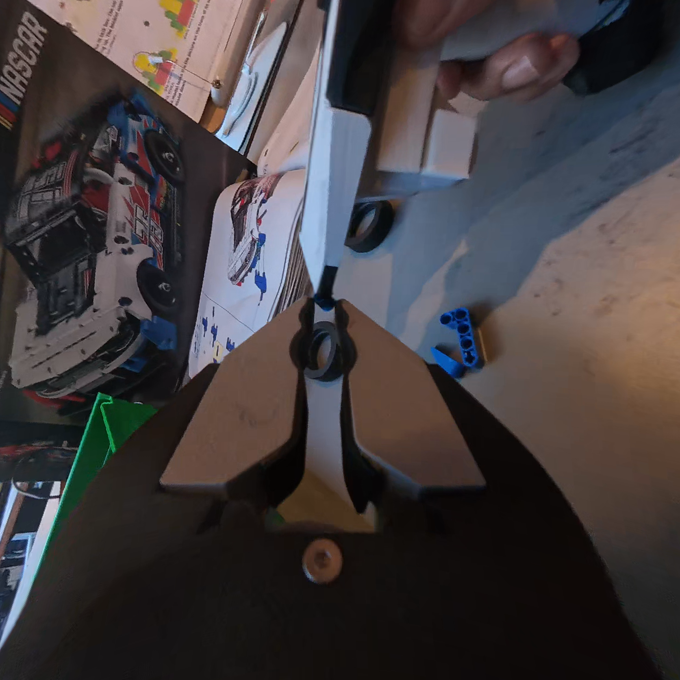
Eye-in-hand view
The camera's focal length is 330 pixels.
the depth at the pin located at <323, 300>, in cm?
14.1 centimeters
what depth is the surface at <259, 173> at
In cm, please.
39.7 centimeters
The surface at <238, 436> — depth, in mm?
73 millimeters
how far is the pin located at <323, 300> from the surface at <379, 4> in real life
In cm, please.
9.2 centimeters
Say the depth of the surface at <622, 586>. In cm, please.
11.4 centimeters
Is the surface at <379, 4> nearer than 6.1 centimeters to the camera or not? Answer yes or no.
no
